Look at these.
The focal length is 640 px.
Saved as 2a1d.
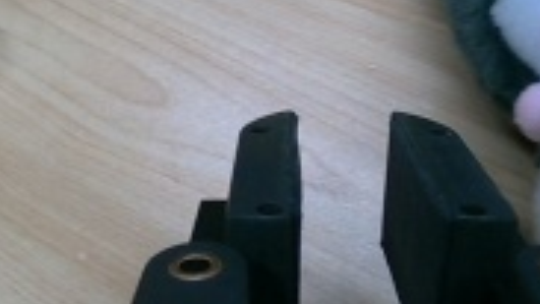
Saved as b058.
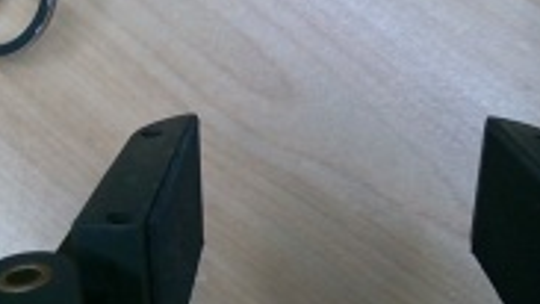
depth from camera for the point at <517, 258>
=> 3.4 inches
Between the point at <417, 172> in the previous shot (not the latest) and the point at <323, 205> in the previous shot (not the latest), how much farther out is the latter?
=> 2.0 inches
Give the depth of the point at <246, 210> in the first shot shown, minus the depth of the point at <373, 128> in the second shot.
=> -2.2 inches
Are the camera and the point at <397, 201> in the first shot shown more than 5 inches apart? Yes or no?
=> No
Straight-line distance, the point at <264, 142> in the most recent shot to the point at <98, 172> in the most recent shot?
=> 1.3 inches
